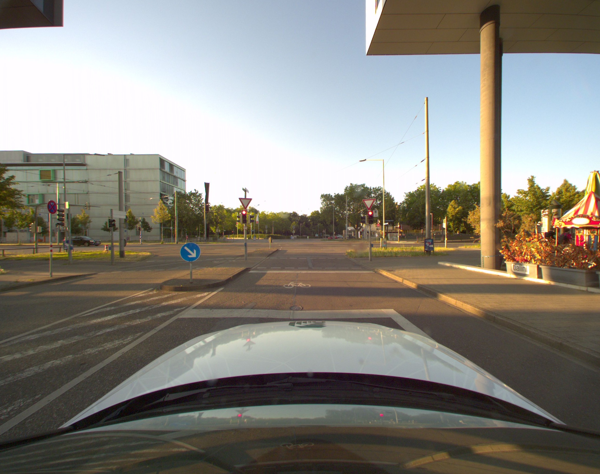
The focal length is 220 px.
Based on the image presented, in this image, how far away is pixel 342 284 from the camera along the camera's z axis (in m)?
7.38

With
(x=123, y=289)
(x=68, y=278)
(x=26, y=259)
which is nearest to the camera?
(x=123, y=289)

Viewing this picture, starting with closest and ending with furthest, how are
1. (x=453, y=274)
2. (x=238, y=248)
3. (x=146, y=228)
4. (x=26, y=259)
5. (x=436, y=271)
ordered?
(x=453, y=274) → (x=436, y=271) → (x=26, y=259) → (x=238, y=248) → (x=146, y=228)

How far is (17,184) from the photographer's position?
80.0 feet

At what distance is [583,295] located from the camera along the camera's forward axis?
194 inches

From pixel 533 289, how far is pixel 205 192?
251 feet

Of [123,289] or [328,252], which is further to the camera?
[328,252]

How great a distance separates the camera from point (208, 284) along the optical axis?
691cm

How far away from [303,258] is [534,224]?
11.4 m

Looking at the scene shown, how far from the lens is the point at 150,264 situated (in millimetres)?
14432

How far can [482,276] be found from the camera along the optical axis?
7446 millimetres

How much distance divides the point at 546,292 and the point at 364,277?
185 inches

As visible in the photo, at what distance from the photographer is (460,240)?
35.4 m

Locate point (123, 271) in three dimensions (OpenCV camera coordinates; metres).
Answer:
(-9.20, 1.75, 11.89)

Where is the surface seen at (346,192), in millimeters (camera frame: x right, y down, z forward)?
(14128, -13381, 67279)

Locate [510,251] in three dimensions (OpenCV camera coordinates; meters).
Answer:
(7.12, 0.48, 7.47)

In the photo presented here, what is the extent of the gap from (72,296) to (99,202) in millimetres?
84824

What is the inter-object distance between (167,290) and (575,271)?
36.0 ft

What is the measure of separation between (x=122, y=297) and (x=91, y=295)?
131cm

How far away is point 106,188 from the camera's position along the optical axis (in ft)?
228

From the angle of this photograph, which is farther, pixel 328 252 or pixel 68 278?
pixel 328 252

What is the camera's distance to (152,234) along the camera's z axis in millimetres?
69646

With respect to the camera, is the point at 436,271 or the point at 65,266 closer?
the point at 436,271
